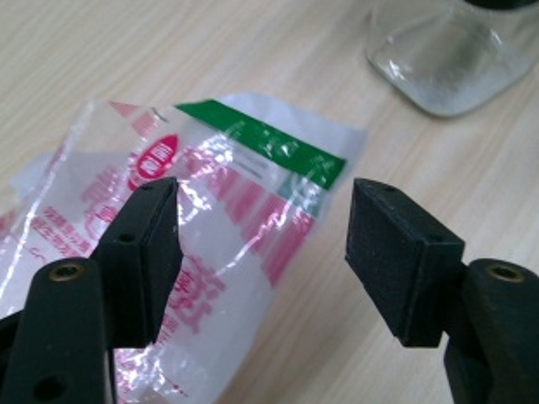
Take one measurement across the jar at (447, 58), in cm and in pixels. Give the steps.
Real size ~ 9.5 cm
Edges: (366, 58), (538, 58)
Size in pixels = 538 - 366 = 172 px
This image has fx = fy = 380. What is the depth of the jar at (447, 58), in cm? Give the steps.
Depth = focal length * real size / size in pixels = 380 * 9.5 / 172 = 21.0 cm
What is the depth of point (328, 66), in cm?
22.8
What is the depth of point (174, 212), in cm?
10.4
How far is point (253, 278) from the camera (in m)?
0.13
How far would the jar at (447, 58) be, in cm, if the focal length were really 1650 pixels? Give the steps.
Depth = focal length * real size / size in pixels = 1650 * 9.5 / 172 = 91.1 cm
